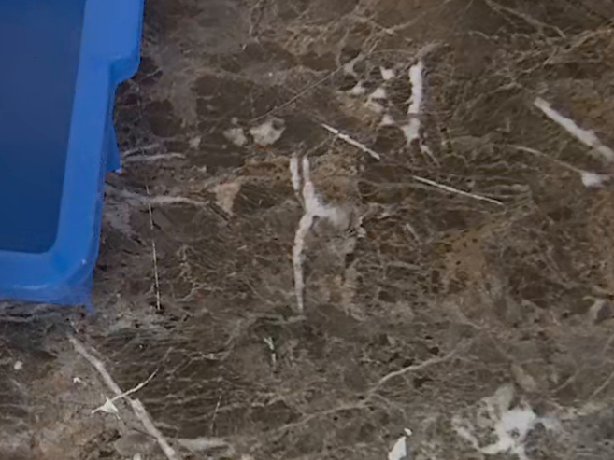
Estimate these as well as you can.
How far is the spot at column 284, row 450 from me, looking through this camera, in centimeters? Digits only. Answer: 27.7
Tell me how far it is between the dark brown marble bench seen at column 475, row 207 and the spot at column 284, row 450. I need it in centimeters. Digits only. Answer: 13.5
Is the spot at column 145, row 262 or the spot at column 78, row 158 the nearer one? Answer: spot at column 78, row 158
